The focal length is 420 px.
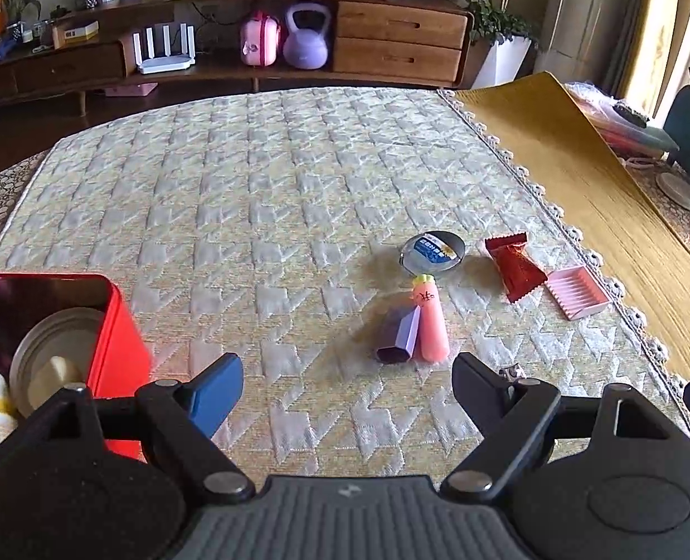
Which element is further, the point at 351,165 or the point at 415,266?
the point at 351,165

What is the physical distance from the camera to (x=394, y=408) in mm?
220

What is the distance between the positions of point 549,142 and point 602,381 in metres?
0.360

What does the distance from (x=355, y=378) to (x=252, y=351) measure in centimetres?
6.2

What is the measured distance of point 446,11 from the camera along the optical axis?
129.1cm

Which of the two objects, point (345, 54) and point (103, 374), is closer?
point (103, 374)

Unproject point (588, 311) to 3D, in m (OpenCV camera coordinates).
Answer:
(0.180, 0.025, 0.273)

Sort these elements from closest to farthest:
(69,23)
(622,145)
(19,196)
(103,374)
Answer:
(103,374), (19,196), (622,145), (69,23)

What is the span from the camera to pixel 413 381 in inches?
9.17

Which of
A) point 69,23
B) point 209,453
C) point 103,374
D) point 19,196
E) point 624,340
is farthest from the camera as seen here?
point 69,23

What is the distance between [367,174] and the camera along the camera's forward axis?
378mm

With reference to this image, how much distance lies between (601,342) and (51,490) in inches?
12.34

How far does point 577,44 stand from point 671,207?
1.337 m

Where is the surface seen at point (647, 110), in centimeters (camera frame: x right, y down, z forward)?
(122.5, -66.9, 125.2)

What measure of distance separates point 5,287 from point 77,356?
64 mm

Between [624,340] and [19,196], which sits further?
[19,196]

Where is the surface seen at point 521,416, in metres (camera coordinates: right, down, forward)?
(0.037, 0.029, 0.080)

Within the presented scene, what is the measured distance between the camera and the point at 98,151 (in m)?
0.377

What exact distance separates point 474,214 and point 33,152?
1682 mm

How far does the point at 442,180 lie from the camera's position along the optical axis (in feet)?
1.254

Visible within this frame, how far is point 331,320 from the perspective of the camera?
260mm

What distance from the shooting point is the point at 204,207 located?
32.5cm

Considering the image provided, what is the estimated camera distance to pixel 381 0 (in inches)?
50.50
